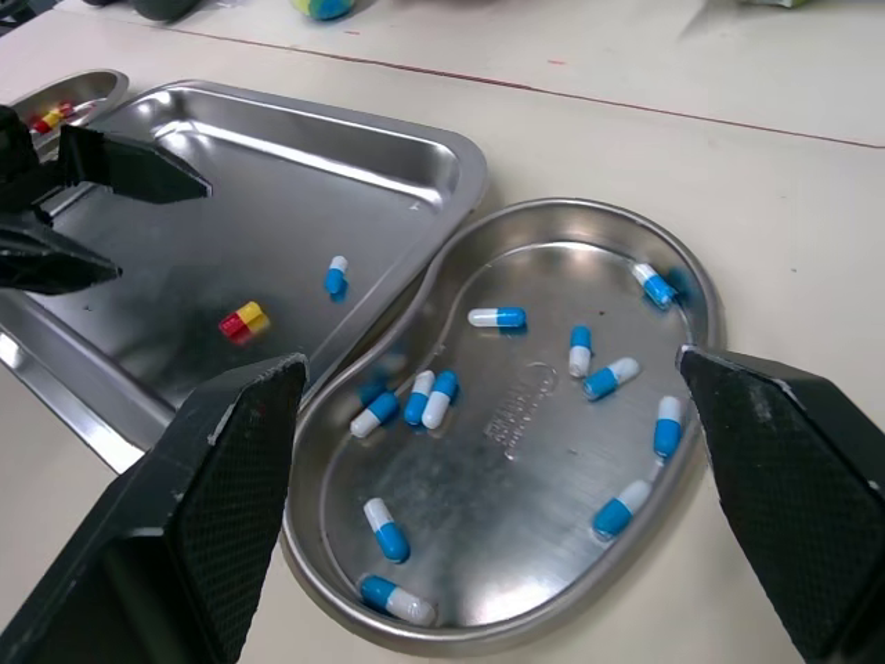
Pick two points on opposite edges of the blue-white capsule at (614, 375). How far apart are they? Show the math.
Actual span ≈ 2.1 cm
Edges: (585, 393), (637, 362)
Span in pixels = √((637 - 585)² + (393 - 362)²) = 61 px
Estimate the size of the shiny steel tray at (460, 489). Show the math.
Actual span ≈ 16.8 cm
Edges: (345, 625), (675, 239)
Span in pixels = √((675 - 345)² + (625 - 239)²) = 508 px
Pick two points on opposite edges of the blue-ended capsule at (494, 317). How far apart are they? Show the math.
Actual span ≈ 2.3 cm
Edges: (468, 317), (526, 317)
Span in pixels = 526 - 468 = 58 px
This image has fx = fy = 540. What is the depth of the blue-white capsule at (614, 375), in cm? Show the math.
Distance from the camera = focal length · actual span / span in pixels = 540 · 2.1 / 61 = 18.6 cm
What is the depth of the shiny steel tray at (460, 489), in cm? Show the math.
Distance from the camera = focal length · actual span / span in pixels = 540 · 16.8 / 508 = 17.9 cm
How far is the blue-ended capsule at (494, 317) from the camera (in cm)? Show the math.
Distance from the camera = focal length · actual span / span in pixels = 540 · 2.3 / 58 = 21.4 cm
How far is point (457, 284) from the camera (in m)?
0.224
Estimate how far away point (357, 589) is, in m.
0.163
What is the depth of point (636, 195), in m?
0.239
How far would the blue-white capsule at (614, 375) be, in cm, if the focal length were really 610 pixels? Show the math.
Distance from the camera = focal length · actual span / span in pixels = 610 · 2.1 / 61 = 21.0 cm
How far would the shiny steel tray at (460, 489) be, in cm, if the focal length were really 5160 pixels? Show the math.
Distance from the camera = focal length · actual span / span in pixels = 5160 · 16.8 / 508 = 170.6 cm
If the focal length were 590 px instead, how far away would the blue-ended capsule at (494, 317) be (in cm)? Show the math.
Distance from the camera = focal length · actual span / span in pixels = 590 · 2.3 / 58 = 23.4 cm
